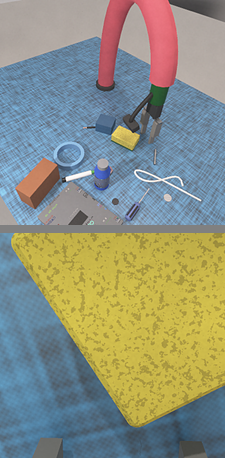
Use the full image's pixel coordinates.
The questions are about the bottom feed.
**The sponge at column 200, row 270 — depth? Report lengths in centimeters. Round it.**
7 centimeters

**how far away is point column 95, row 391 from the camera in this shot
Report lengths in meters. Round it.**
0.12 meters

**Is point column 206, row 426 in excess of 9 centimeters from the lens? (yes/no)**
yes

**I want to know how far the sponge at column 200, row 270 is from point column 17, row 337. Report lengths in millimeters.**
70 millimeters

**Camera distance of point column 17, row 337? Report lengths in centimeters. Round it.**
12 centimeters

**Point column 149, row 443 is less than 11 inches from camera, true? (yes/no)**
yes

